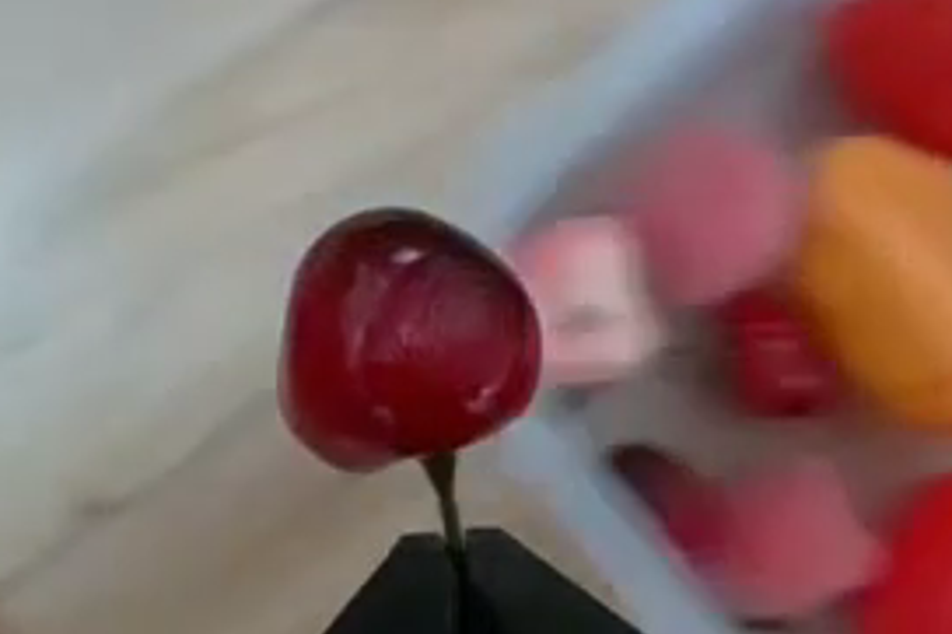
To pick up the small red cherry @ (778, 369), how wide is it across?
1.6 centimetres
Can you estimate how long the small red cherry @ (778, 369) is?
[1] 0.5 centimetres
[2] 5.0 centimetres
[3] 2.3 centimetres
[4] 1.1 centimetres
[3] 2.3 centimetres
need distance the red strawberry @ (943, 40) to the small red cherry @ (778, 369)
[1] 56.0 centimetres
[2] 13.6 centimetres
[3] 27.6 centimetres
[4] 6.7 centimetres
[4] 6.7 centimetres
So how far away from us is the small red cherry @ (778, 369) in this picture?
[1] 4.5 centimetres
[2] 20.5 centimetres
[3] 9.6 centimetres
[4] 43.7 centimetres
[2] 20.5 centimetres
